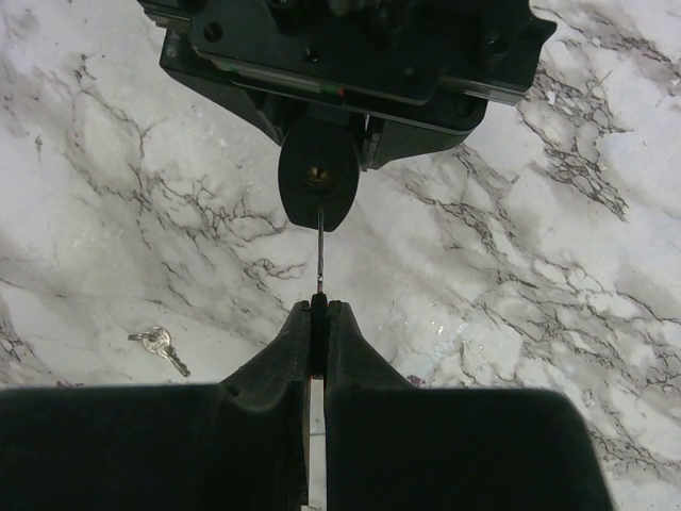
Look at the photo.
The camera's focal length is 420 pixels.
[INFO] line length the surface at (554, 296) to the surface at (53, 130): 31 cm
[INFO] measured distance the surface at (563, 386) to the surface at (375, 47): 26 cm
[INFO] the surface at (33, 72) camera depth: 23 cm
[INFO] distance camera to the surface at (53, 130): 23 cm
